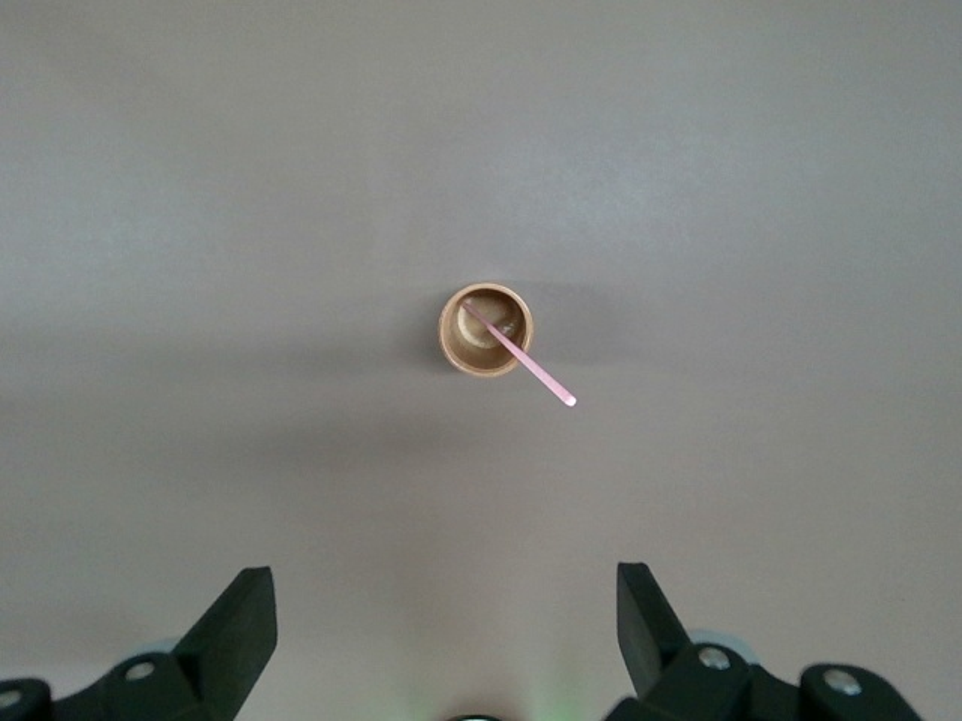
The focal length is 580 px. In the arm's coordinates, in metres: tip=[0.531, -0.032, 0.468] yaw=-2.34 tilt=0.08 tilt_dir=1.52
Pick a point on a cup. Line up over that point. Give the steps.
Cup: pixel (469, 346)
Going straight down, the gripper lands at: (495, 348)
Error right in the picture ≈ -0.027 m
Error up in the picture ≈ 0.002 m
Picture right, in the arm's axes = (cos(yaw), sin(yaw)) = (cos(-2.34), sin(-2.34)) = (-0.696, -0.718)
Picture up, in the arm's axes = (-sin(yaw), cos(yaw)) = (0.718, -0.696)
Move = error right × picture right + error up × picture up = -0.027 × (-0.696, -0.718) + 0.002 × (0.718, -0.696) = (0.020, 0.018) m
Target = tip + move = (0.531, -0.032) + (0.020, 0.018) = (0.551, -0.014) m
Distance to move = √(0.020² + 0.018²) = 0.027 m
Lined up before moving (within 0.02 m)? 0.027 ≥ 0.02, so no
